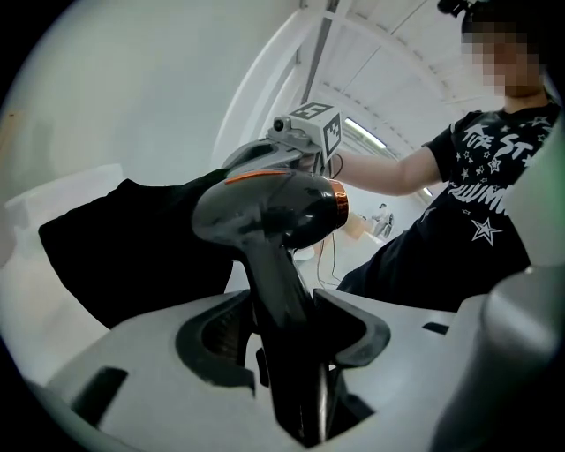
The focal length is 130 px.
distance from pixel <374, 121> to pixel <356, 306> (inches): 139.2
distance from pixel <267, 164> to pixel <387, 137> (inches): 145.8
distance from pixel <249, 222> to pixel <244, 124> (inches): 42.5
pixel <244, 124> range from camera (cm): 83.5
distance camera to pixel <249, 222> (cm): 9.8
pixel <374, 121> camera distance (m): 2.039
